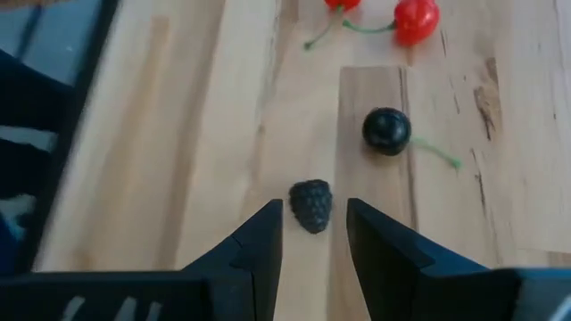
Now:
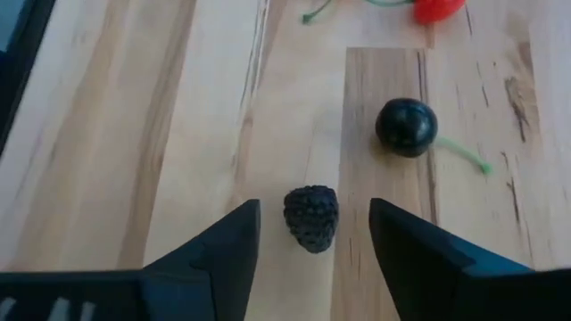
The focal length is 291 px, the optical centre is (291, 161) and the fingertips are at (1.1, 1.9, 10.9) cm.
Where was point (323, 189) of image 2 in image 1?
[319, 182]
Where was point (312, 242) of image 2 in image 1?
[311, 225]
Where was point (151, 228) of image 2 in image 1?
[185, 219]
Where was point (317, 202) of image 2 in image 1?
[313, 192]
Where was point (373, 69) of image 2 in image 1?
[362, 85]
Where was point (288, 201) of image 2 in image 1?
[292, 193]
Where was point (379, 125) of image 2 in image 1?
[364, 130]
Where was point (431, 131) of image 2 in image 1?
[406, 134]
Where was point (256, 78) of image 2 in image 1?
[267, 93]
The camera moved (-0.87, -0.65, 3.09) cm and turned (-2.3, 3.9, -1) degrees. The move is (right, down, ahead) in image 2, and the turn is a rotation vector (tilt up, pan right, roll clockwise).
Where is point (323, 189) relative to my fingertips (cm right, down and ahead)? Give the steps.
In image 1: (319, 182)
Lens distortion: small
Corrected for the turn = (319, 182) rotated by (2.3, -3.9, 1) degrees = (299, 171)
Parallax in x = 299 − 323 = -24 px
Pixels from centre = 299 − 291 = 8 px
Depth = (focal length × move right − pixels from centre × move ahead) ÷ parallax = (291 × (-0.87) − 8 × 3.09) ÷ (-24) = (-253.17 − 24.72) ÷ (-24) = -277.89 ÷ (-24) = 11.6 cm
Right of the camera = (x − centre x) × depth ÷ focal length = (323 − 291) × 11.6 ÷ 291 = 1.3 cm
Down from the camera = (y − centre y) × depth ÷ focal length = (189 − 161) × 11.6 ÷ 291 = 1.1 cm
Offset = (right, down, depth) − fingertips = (1.3, 1.1, 11.6) − (1.1, 1.9, 10.9) = (0.2, -0.8, 0.7) cm
If I closed now, would that point be between the fingertips? maybe
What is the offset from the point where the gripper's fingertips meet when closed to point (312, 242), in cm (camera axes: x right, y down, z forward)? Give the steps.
In image 1: (311, 225)
Lens distortion: small
Corrected for the turn = (311, 225) rotated by (2.3, -3.9, 1) degrees = (290, 213)
Parallax in y = 213 − 242 = -29 px
Pixels from centre = 213 − 161 = 52 px
Depth = (focal length × move down − pixels from centre × move ahead) ÷ parallax = (291 × (-0.65) − 52 × 3.09) ÷ (-29) = (-189.15 − 160.68) ÷ (-29) = -349.83 ÷ (-29) = 12.1 cm
Right of the camera = (x − centre x) × depth ÷ focal length = (312 − 291) × 12.1 ÷ 291 = 0.9 cm
Down from the camera = (y − centre y) × depth ÷ focal length = (242 − 161) × 12.1 ÷ 291 = 3.4 cm
Offset = (right, down, depth) − fingertips = (0.9, 3.4, 12.1) − (1.1, 1.9, 10.9) = (-0.2, 1.5, 1.2) cm
If I closed now, would that point be between the fingertips? no
